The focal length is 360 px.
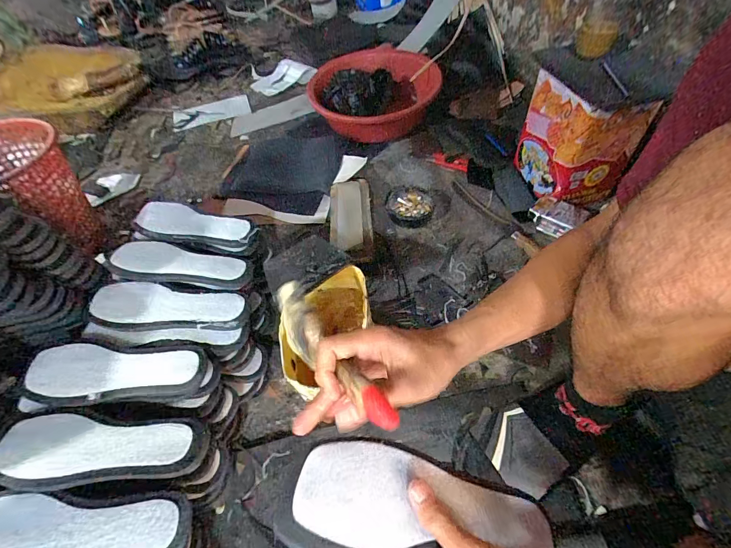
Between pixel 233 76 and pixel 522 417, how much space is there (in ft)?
4.497

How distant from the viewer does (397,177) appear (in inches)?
33.43

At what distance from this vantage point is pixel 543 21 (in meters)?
0.829

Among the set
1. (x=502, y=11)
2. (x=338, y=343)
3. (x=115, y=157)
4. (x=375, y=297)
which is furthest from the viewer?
(x=115, y=157)

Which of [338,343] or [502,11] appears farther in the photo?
[502,11]

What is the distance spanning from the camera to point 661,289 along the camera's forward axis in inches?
7.27

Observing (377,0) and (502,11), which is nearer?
(502,11)

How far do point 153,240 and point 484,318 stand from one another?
57.1 centimetres

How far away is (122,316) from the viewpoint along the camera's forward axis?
1.720ft

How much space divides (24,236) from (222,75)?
1.049 m

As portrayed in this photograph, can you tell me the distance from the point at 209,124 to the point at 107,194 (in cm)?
35.4

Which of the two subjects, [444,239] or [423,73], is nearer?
[444,239]

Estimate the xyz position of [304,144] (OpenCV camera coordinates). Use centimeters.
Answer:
(-16.2, -34.1, 94.6)

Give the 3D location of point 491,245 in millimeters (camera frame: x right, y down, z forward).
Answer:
(254, -57, 722)

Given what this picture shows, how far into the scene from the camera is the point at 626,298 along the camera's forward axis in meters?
0.206

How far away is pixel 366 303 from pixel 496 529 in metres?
0.305

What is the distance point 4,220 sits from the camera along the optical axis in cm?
49.0

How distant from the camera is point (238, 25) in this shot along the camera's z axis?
146.4 cm

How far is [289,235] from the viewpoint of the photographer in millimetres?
791

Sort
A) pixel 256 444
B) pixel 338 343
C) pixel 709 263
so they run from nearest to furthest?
pixel 709 263, pixel 338 343, pixel 256 444

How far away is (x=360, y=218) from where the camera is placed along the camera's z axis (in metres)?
0.749

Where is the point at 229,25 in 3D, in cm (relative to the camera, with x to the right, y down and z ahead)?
(-54.7, -99.7, 144.3)

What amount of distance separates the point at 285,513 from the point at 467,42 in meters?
1.143
